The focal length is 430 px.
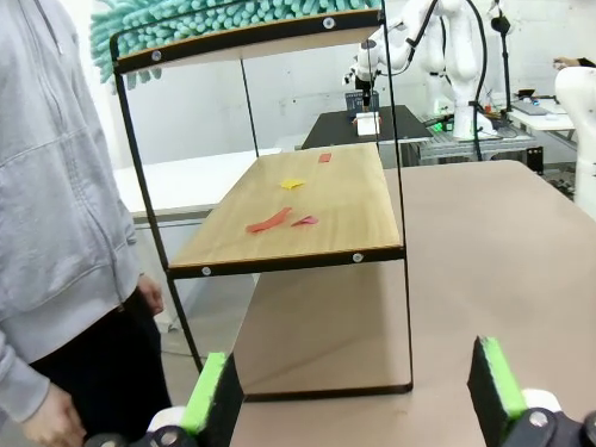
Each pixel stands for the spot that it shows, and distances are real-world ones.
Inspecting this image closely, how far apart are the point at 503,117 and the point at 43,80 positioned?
2310mm

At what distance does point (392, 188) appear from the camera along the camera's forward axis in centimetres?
95.8

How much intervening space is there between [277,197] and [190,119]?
2.484m

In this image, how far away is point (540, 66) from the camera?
3.207 m

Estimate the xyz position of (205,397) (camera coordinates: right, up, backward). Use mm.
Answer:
(-27, -50, -115)

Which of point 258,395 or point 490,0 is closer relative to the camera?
point 258,395

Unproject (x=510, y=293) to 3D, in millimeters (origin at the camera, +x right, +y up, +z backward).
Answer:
(278, -92, -514)

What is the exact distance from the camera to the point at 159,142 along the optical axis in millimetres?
2309

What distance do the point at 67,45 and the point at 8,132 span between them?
225 mm

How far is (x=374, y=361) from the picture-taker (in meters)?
0.446

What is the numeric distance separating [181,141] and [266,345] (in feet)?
7.687

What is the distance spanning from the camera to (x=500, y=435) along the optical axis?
0.314 feet

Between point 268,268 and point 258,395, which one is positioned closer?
point 268,268

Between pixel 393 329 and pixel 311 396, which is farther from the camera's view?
pixel 393 329

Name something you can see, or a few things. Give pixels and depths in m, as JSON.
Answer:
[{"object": "person", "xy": [22, 172], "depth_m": 0.438}]

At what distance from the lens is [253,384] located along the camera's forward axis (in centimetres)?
44.3

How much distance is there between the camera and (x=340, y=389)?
0.405m

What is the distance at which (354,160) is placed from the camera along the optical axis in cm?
60.4
